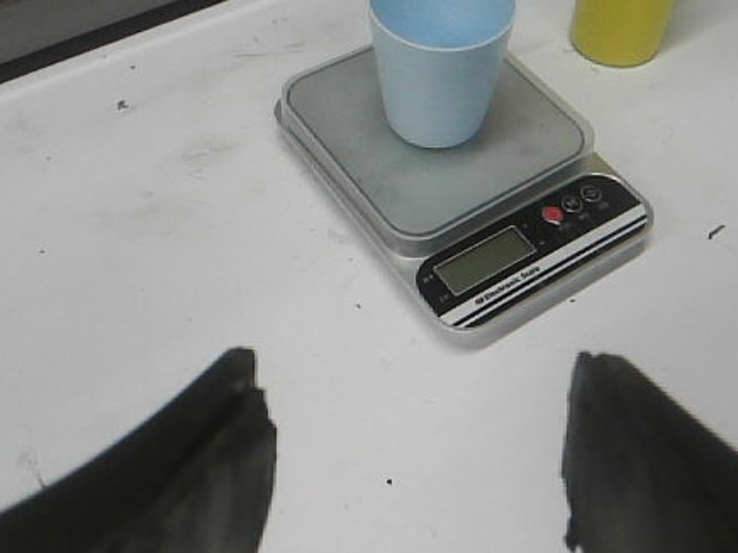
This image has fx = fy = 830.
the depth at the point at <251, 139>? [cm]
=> 52.1 cm
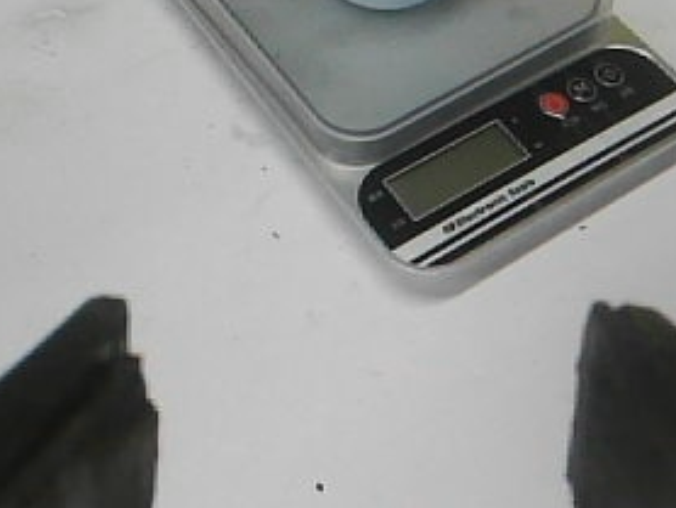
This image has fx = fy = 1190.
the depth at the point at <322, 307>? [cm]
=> 43.2 cm
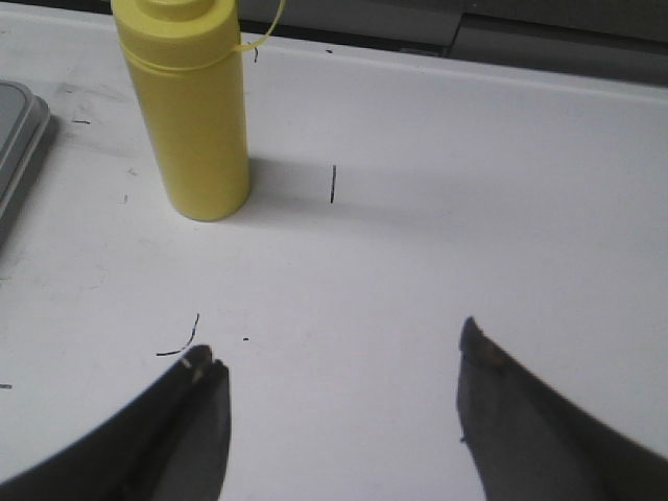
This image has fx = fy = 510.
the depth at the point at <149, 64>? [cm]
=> 25.8 cm
